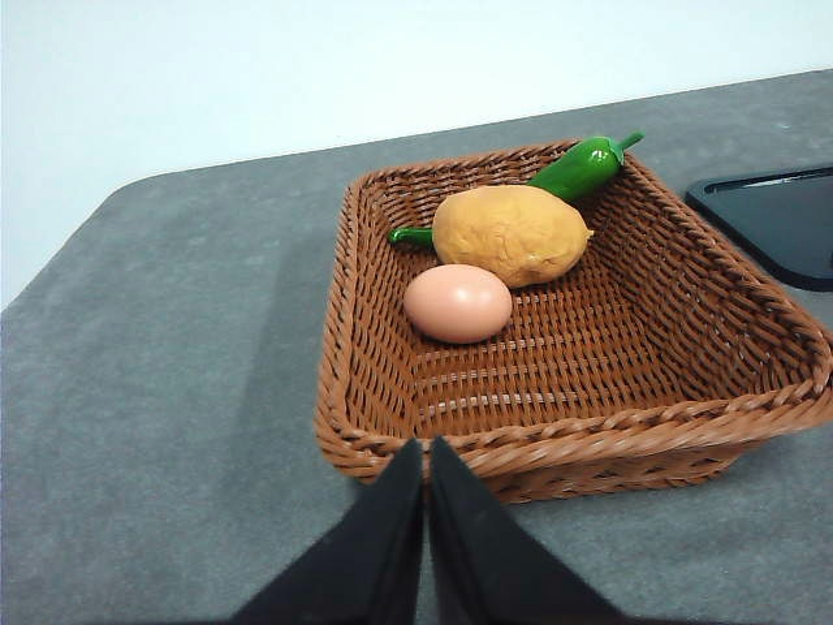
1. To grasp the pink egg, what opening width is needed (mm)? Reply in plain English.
It's about 58 mm across.
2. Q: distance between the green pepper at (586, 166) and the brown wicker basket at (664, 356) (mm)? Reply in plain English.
Just about 141 mm.
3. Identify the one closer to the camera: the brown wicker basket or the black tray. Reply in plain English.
That would be the brown wicker basket.
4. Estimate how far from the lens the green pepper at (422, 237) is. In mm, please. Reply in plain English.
Looks like 402 mm.
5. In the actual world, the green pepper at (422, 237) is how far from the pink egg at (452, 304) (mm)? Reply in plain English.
That's roughly 107 mm.
